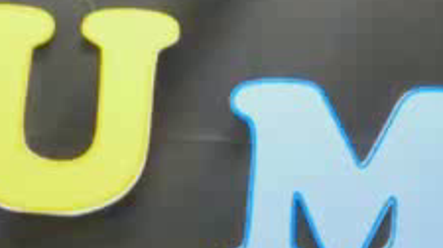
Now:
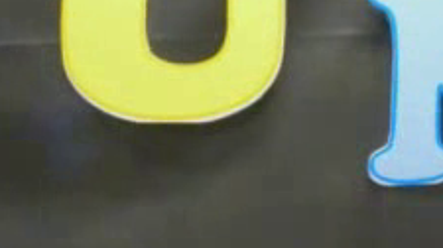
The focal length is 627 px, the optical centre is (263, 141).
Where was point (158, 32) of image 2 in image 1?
[34, 128]
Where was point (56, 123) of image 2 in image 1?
out of view
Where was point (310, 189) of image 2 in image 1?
out of view
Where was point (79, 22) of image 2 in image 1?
out of view
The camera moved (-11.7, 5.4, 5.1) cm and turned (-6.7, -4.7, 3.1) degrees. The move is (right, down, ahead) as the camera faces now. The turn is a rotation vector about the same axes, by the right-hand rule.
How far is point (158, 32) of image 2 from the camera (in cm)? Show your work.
Match in image 1: (34, 128)
Lens distortion: too large to triangulate
Estimated depth ≈ 81.6 cm
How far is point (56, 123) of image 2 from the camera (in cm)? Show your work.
Match in image 1: out of view, so can't triangulate
Estimated depth ≈ 81.1 cm
